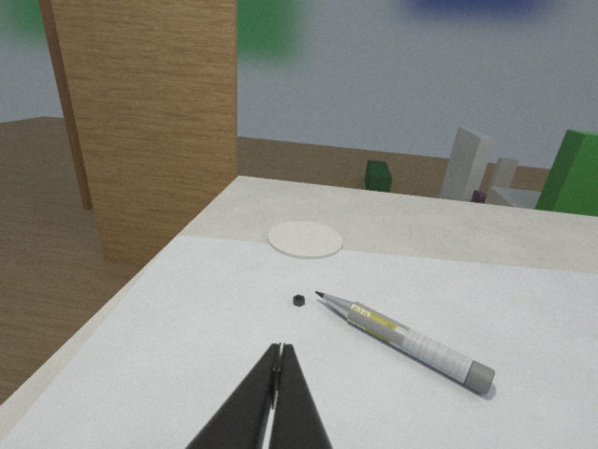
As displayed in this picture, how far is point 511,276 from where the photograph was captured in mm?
351

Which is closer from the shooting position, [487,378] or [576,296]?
[487,378]

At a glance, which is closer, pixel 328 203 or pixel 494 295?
pixel 494 295

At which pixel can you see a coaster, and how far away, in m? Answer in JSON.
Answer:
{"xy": [305, 239], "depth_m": 0.382}

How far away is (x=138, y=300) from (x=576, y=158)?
1494 millimetres

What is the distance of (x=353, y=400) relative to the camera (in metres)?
0.205

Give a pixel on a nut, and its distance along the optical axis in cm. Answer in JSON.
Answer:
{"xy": [298, 300], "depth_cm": 28.0}

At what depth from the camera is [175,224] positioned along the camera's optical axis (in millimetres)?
1570

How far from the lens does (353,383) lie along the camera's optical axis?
0.216m

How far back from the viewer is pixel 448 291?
318 mm

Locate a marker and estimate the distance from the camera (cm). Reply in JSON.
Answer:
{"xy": [415, 343], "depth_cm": 23.3}

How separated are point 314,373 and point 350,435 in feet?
0.145

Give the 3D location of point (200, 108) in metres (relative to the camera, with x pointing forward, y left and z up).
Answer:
(1.326, 0.392, 0.463)

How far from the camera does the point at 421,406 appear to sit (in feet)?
0.673

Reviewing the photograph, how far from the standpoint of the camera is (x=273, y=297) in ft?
0.949

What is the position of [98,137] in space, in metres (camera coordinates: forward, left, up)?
(1.435, 0.863, 0.376)

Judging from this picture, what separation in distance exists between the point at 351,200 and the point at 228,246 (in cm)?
23.3

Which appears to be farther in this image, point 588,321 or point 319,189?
point 319,189

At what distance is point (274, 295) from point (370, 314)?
0.086 meters

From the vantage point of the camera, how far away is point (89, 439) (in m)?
0.173
